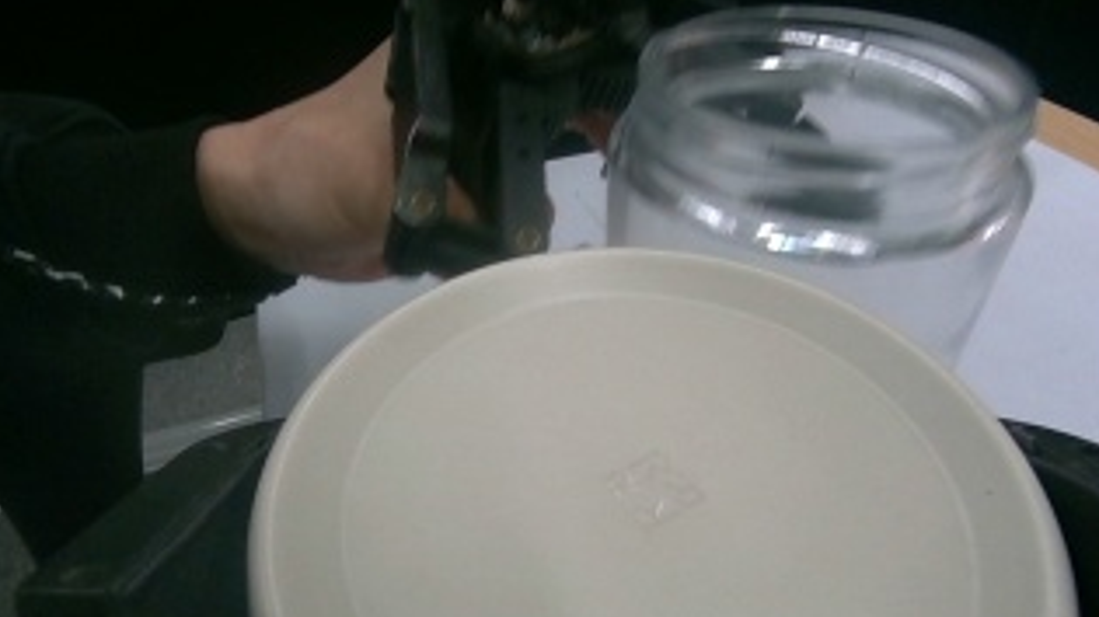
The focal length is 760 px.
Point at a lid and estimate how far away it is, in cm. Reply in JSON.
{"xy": [664, 555], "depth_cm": 7.1}
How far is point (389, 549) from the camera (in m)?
0.070
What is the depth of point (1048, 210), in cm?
43.6
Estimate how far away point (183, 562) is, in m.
0.066
